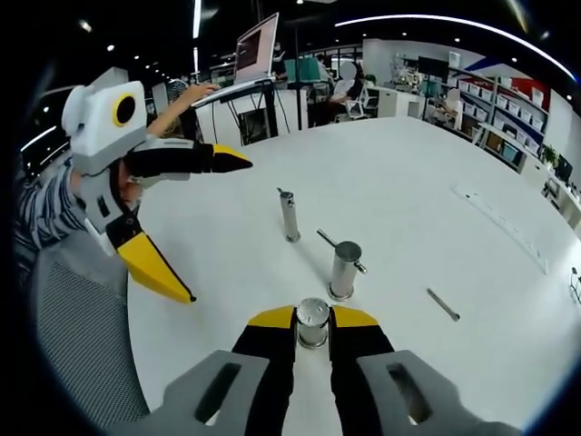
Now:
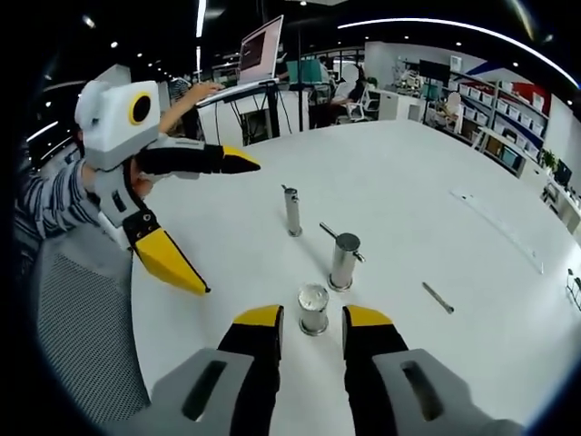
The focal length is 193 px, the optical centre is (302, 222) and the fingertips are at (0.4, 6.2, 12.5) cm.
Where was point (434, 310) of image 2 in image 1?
[438, 317]
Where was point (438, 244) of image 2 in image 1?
[442, 247]
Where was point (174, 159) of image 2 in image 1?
[163, 160]
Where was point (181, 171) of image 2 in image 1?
[171, 172]
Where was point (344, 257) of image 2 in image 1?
[344, 267]
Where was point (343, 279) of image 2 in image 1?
[344, 288]
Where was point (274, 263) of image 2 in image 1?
[271, 270]
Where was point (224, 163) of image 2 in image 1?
[215, 161]
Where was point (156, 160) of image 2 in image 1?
[145, 162]
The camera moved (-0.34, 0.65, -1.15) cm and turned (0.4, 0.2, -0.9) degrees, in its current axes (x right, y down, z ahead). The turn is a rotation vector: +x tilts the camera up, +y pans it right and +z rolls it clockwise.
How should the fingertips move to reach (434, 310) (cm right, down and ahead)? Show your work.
In image 1: (438, 317)
Lens distortion: too large to triangulate
Depth by eye ≈ 15.1 cm
Right of the camera ≈ 13.9 cm
Down from the camera ≈ 9.3 cm
From the fingertips = (right, down, depth) - fingertips = (13.9, 9.3, 15.1) - (0.4, 6.2, 12.5) = (13.5, 3.1, 2.6) cm
Would the fingertips close on that exact spot? no
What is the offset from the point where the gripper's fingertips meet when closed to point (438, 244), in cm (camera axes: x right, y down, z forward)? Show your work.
In image 1: (442, 247)
Lens distortion: too large to triangulate
Depth by eye ≈ 21.4 cm
Right of the camera ≈ 18.8 cm
Down from the camera ≈ 3.1 cm
From the fingertips = (right, down, depth) - fingertips = (18.8, 3.1, 21.4) - (0.4, 6.2, 12.5) = (18.4, -3.1, 8.9) cm
Would the fingertips close on that exact spot? no
